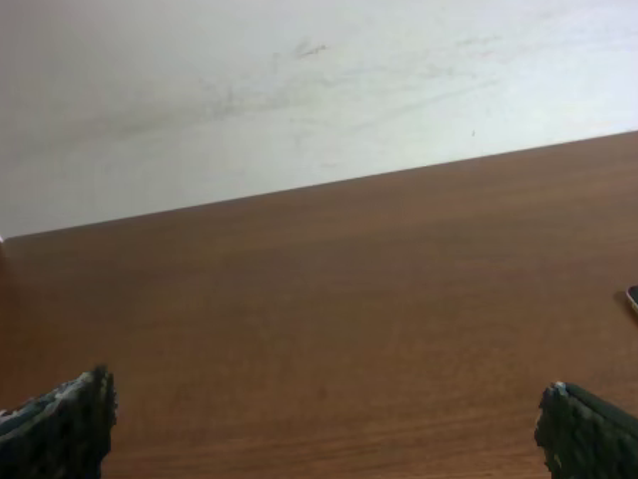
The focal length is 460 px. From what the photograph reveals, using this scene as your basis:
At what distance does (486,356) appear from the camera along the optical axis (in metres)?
0.314

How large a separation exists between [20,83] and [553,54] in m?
0.655

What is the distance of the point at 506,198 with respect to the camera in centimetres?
49.4

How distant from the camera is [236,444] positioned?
29.9 cm

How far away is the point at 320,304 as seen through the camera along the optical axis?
0.406 meters

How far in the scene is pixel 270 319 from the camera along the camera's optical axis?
403 millimetres

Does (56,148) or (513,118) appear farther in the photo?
(56,148)

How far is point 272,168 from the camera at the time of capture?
626 mm

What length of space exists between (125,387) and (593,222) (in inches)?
17.13

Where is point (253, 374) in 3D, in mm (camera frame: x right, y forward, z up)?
(-49, 349, -102)

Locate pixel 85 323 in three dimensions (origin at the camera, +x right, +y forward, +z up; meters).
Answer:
(-0.228, 0.459, -0.082)

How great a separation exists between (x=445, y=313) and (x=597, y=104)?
0.388m

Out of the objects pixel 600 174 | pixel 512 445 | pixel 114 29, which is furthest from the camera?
pixel 114 29

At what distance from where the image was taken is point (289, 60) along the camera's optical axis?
1.826 feet

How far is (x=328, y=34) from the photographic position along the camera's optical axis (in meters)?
0.539

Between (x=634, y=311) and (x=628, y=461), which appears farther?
(x=634, y=311)

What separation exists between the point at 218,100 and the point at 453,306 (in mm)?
394

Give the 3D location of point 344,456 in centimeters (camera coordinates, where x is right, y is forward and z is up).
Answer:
(1.5, 27.4, -13.0)

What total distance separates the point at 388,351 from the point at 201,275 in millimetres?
239

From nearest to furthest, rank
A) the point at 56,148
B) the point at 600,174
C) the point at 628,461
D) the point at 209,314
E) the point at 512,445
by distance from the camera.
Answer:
the point at 628,461
the point at 512,445
the point at 209,314
the point at 600,174
the point at 56,148

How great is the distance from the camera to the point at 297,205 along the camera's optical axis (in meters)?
0.591

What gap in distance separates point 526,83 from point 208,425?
51.2 centimetres

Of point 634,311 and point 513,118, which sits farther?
point 513,118
